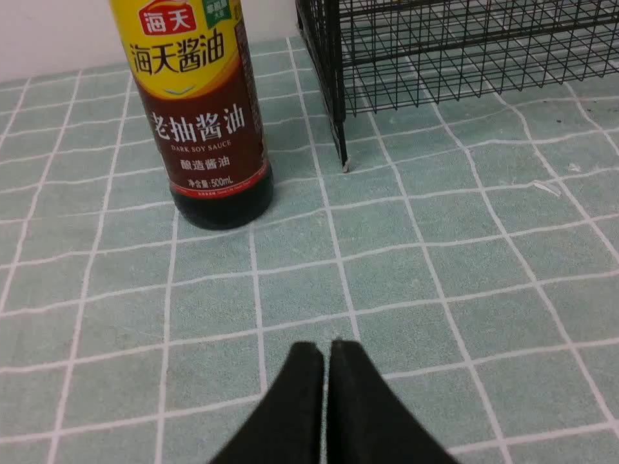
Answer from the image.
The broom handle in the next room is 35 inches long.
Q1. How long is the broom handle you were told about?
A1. The broom handle is 35 inches long.

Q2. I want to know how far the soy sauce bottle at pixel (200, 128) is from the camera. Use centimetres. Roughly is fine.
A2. 29 centimetres.

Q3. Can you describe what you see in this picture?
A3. A dark soy sauce bottle with a red and yellow label stands beside a black wire mesh object on a grey-green surface with a pale grid pattern, with dark gripper tips at the bottom edge.

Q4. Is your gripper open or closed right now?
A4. It looks closed or nearly closed.

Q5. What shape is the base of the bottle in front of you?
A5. The base of the bottle is round.

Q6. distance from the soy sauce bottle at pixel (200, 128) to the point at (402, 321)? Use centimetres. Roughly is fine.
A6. About 14 centimetres apart.

